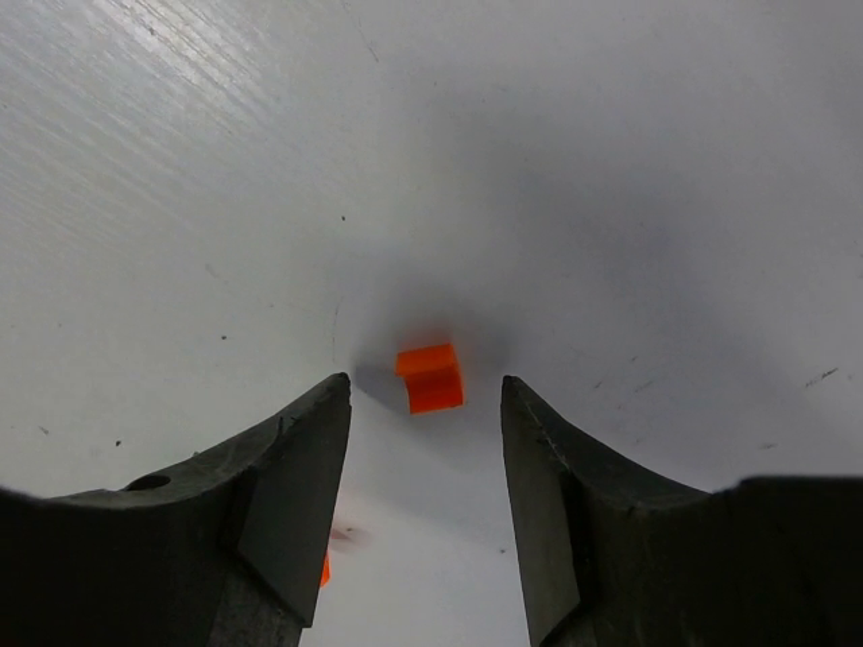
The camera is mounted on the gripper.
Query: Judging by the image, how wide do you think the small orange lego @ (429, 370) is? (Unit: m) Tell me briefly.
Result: 0.015 m, roughly.
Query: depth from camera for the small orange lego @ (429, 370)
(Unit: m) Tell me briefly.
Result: Roughly 0.147 m.
